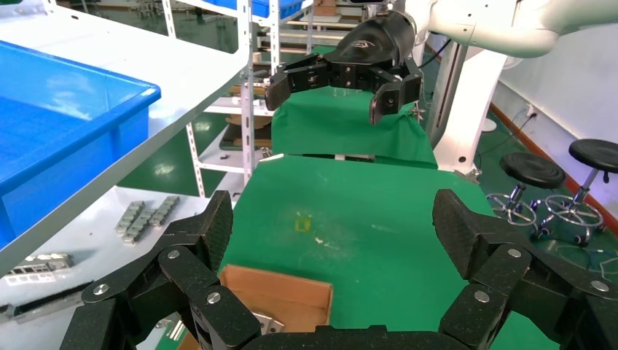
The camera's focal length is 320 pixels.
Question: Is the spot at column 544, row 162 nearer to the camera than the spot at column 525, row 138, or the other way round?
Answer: spot at column 544, row 162

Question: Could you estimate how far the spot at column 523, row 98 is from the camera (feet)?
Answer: 9.3

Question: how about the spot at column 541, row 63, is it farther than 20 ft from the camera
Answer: nope

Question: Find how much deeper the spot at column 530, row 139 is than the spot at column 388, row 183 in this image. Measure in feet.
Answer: 6.2

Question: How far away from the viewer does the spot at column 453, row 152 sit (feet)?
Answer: 6.1

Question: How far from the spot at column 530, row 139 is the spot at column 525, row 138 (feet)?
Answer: 0.2

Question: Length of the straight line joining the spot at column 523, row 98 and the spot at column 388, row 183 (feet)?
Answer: 9.1

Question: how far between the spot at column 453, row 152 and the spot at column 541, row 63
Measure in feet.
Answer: 5.3

